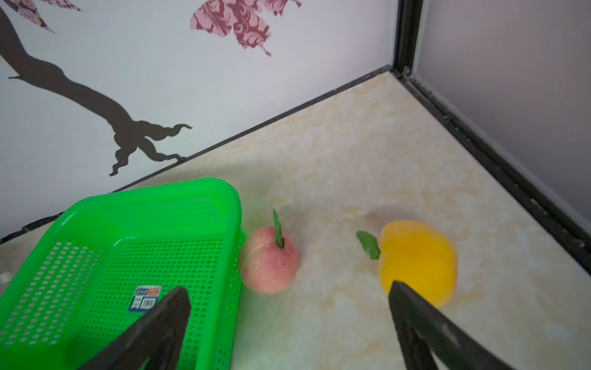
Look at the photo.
Prompt: Which way, left or right, should the basket at column 159, row 192 be dragged across the image to reach the pink peach at column 268, row 260?
Response: Right

Prompt: Getting the pink peach at column 268, row 260 to the yellow peach at column 416, row 256 means moving it which way on screen, right or left?
Response: Right

Prompt: Please state whether the pink peach at column 268, row 260 is down or up from the basket at column 159, row 192 in the image frame.
Response: Down

Prompt: Is the pink peach at column 268, row 260 wider than a width of 20 centimeters? (yes/no)
Response: No

Prompt: For moving the yellow peach at column 416, row 256 to the basket at column 159, row 192, state the direction in the image: up or down.
Response: Up

Prompt: In camera depth, does carrying the basket at column 159, row 192 to the yellow peach at column 416, row 256 take it farther from the lens or closer to the lens?
Response: Closer

